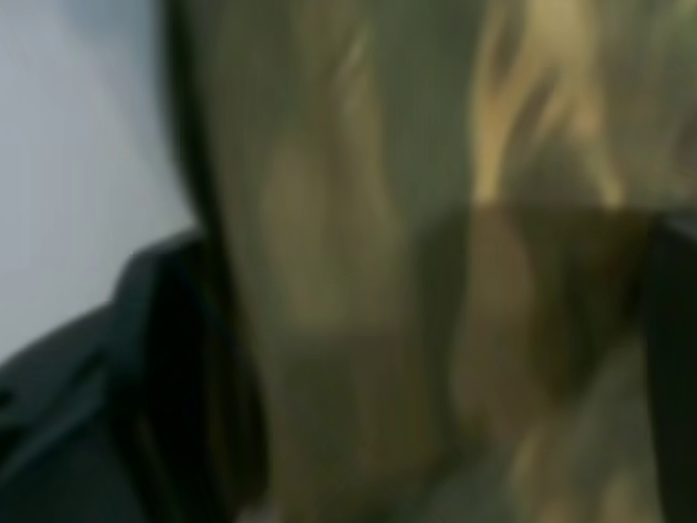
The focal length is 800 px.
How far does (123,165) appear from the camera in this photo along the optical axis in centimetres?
11.9

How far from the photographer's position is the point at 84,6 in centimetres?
11.5

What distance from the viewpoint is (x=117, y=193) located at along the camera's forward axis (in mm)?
120

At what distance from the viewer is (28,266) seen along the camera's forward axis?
0.121m

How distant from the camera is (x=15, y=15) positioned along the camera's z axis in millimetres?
115

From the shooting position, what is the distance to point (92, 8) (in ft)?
0.378

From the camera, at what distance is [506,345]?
0.110m

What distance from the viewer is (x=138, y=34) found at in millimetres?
116

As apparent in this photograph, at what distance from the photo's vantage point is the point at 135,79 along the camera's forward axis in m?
0.117
